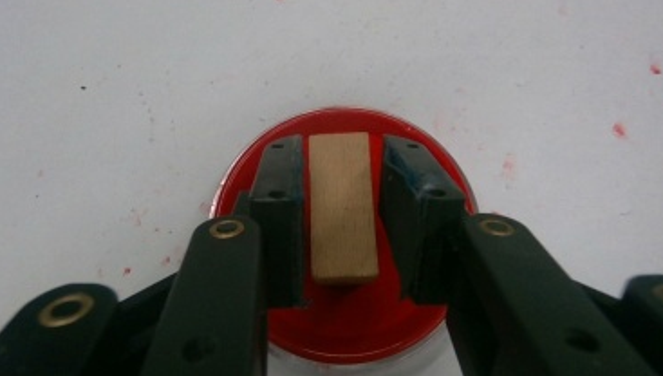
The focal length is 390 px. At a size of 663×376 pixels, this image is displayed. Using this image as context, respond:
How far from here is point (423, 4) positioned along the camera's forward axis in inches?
6.16

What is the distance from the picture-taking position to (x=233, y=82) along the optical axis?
0.485 ft

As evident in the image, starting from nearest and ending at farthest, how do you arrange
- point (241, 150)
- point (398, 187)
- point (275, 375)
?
point (398, 187) < point (275, 375) < point (241, 150)

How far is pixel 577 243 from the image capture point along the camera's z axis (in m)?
0.125

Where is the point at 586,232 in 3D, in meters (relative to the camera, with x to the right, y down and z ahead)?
(0.081, 0.014, 0.126)

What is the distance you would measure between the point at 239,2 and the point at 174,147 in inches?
2.63

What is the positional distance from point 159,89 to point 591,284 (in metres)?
0.162

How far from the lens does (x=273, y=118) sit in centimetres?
14.2

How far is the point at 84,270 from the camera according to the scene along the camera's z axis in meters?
0.126

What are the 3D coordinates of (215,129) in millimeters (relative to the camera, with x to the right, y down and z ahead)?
(-42, -21, 142)

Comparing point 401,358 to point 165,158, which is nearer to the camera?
point 401,358

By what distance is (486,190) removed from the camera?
0.131 m

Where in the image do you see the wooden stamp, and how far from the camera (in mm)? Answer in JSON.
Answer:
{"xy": [344, 203], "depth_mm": 100}

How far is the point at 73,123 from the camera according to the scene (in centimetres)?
14.4

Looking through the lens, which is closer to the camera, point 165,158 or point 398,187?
point 398,187

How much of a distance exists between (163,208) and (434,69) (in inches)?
4.29

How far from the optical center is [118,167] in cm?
13.8

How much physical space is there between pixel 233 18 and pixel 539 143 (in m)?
0.124
